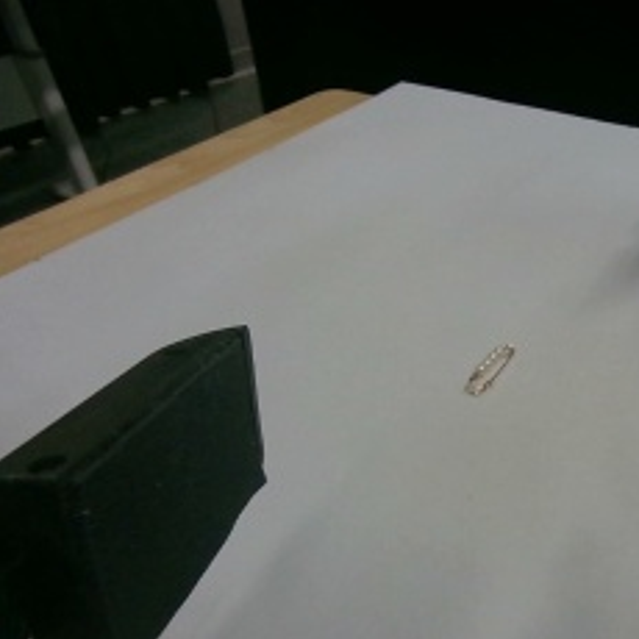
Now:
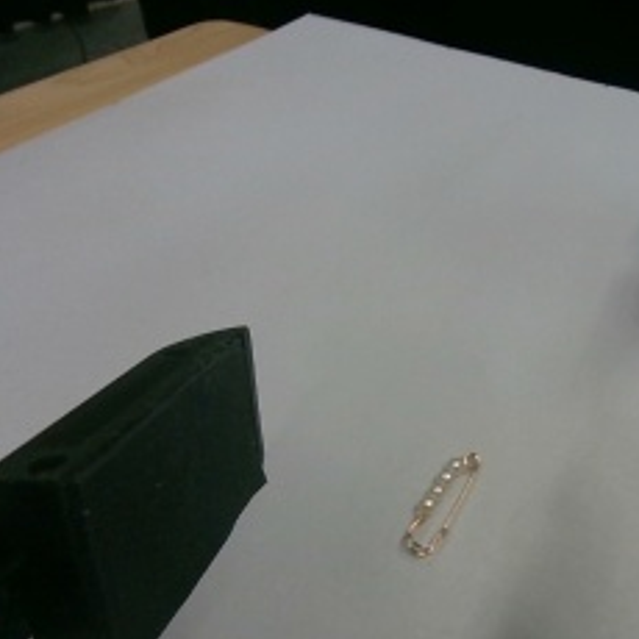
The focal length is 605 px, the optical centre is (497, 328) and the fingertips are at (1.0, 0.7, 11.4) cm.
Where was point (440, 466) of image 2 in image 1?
[490, 350]
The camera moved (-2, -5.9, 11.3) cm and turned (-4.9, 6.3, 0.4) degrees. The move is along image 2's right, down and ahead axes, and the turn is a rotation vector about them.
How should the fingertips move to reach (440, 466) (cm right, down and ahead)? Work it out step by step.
Same point in image 1: (490, 350)
Lens distortion: small
Corrected for the turn = (490, 350) rotated by (4.9, -6.3, -0.4) degrees = (423, 298)
Shift in y = 298 - 466 = -168 px
Pixels from centre = 298 - 328 = -30 px
Depth = (focal length * move down - pixels from centre * move ahead) / shift = (605 * (-5.9) - (-30) * 11.3) / (-168) = (-3569.5 - (-339)) / (-168) = -3230.5 / (-168) = 19.2 cm
Right of the camera = (x - centre x) * depth / focal length = (440 - 497) * 19.2 / 605 = -1.8 cm
Down from the camera = (y - centre y) * depth / focal length = (466 - 328) * 19.2 / 605 = 4.4 cm
From the fingertips = (right, down, depth) - fingertips = (-1.8, 4.4, 19.2) - (1.0, 0.7, 11.4) = (-2.8, 3.7, 7.8) cm
Between the fingers? no
